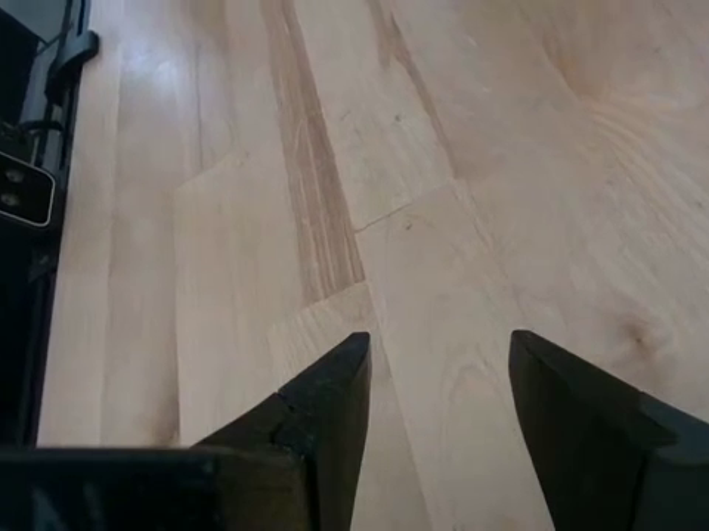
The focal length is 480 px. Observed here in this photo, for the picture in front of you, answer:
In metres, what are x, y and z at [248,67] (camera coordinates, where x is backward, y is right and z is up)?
(-0.265, -0.057, 0.108)

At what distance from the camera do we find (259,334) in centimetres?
19.0

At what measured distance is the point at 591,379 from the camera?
0.076 m

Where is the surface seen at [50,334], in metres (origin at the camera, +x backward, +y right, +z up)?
(-0.263, -0.159, -0.036)

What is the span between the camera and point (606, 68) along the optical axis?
15.7cm

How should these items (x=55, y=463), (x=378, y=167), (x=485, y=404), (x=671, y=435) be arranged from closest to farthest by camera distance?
(x=55, y=463) → (x=671, y=435) → (x=485, y=404) → (x=378, y=167)

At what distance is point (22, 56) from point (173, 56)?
2.727m

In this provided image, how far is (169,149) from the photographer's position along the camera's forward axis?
27.4 centimetres

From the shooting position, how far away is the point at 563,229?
14.4cm

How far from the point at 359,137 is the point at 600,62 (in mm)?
95

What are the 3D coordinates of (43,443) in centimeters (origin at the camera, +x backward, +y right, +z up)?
(-23.2, -14.4, -8.3)

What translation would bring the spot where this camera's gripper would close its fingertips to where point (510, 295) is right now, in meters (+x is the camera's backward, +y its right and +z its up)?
(-0.037, 0.029, 0.010)

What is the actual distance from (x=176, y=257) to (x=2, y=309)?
5.34 inches

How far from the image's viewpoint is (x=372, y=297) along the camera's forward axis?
0.170 meters

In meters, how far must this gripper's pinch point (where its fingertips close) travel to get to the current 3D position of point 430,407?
0.044

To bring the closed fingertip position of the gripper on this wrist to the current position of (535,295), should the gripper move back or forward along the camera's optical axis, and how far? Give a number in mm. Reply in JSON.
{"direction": "forward", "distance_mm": 33}

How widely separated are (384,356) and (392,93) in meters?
0.113

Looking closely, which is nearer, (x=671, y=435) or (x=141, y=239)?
(x=671, y=435)

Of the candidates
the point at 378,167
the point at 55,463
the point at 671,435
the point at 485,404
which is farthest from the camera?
the point at 378,167

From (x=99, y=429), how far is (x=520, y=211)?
19.8cm

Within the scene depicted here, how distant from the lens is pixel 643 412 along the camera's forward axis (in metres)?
0.064

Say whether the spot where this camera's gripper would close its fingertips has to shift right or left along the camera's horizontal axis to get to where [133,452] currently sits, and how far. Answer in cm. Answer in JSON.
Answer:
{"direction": "left", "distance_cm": 3.5}

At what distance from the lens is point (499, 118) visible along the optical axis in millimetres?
172

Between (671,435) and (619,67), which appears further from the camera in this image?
(619,67)

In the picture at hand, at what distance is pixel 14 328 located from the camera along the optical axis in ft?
0.921

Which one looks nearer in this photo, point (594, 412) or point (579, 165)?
point (594, 412)
